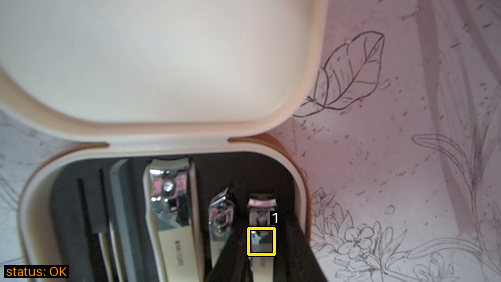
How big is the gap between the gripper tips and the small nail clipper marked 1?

roughly 11 mm

